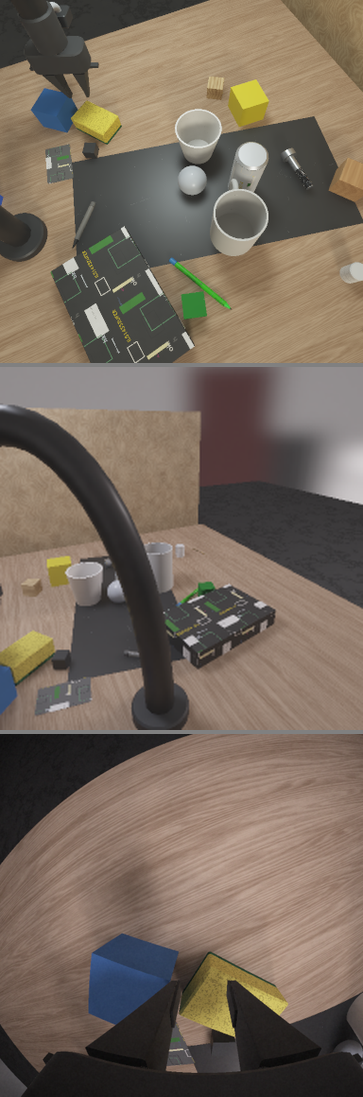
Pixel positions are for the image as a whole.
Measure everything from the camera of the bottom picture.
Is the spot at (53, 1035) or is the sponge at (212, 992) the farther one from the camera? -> spot at (53, 1035)
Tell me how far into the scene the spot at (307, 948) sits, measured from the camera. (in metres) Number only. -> 0.174
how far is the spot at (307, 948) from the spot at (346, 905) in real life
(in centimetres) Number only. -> 7.2
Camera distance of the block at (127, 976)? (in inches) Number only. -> 5.1
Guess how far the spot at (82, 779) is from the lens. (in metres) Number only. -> 0.858
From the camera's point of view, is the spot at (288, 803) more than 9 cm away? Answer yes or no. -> Yes
